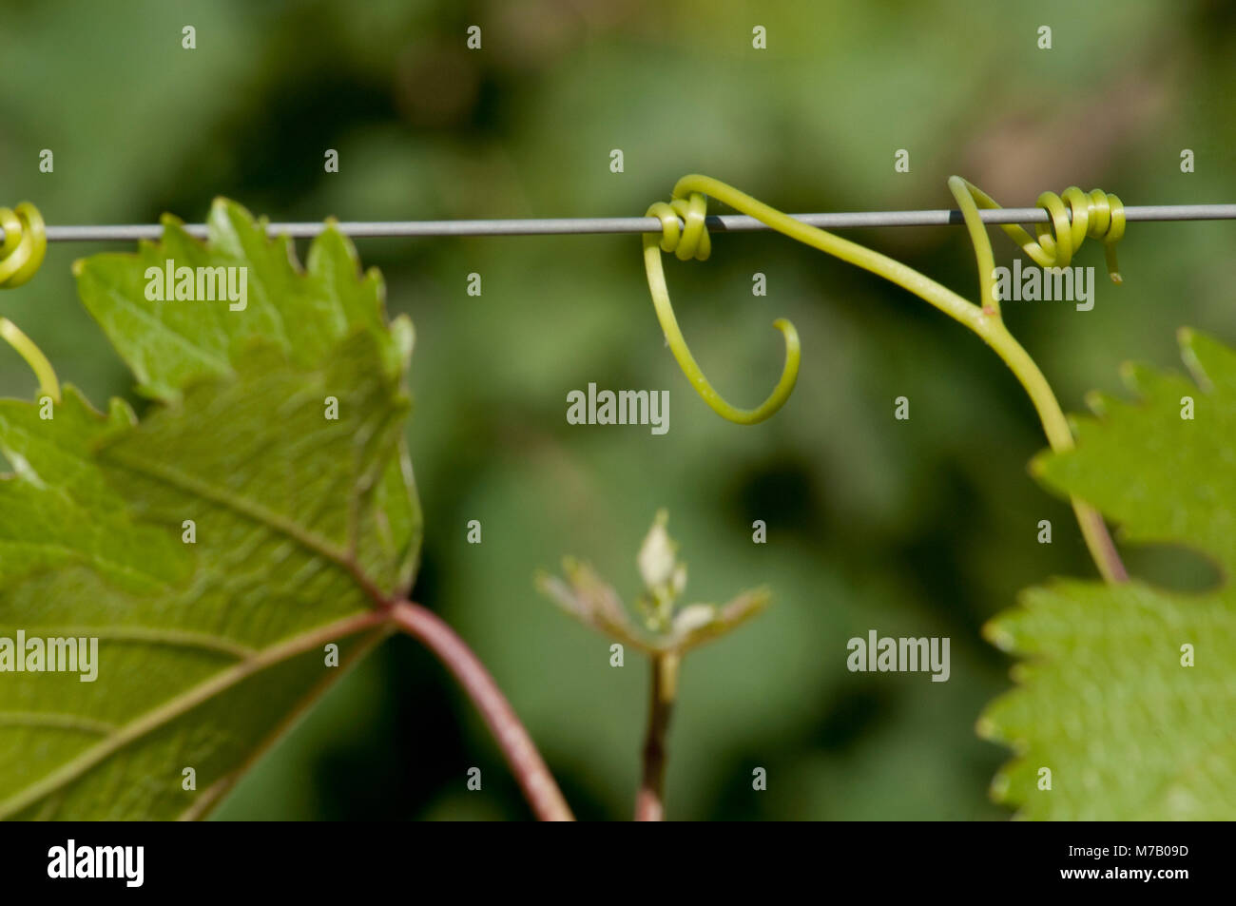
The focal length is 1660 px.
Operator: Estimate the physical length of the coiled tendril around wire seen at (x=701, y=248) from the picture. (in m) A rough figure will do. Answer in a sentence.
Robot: I'd guess 0.04 metres.
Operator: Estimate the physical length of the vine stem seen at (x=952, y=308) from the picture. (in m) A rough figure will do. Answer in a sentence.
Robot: I'd guess 0.08 metres.
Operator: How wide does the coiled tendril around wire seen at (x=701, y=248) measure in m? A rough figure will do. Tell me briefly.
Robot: Just about 0.02 metres.
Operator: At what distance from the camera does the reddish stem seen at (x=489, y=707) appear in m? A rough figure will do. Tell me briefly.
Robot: About 0.21 metres.
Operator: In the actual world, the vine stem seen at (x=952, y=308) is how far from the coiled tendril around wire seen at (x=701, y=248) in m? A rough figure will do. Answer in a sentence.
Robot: They're about 0.04 metres apart.
